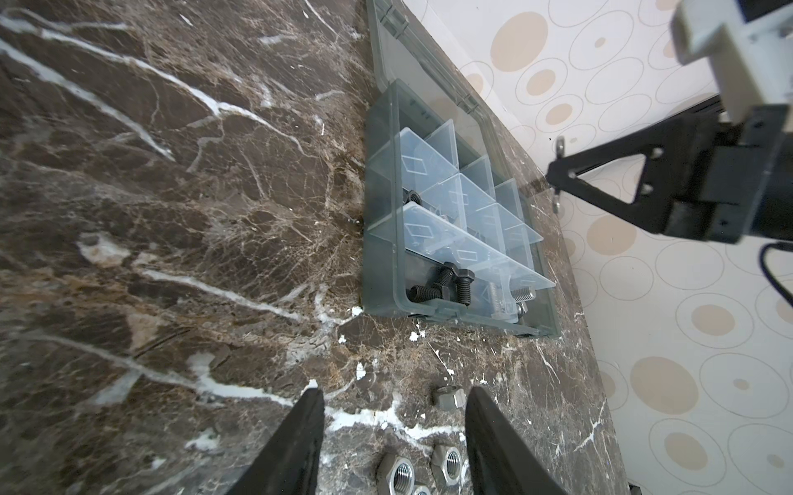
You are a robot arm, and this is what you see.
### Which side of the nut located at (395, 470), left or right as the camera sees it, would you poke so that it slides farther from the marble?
left

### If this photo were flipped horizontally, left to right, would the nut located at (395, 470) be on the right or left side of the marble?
left

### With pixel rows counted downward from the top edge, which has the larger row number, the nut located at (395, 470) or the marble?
the nut

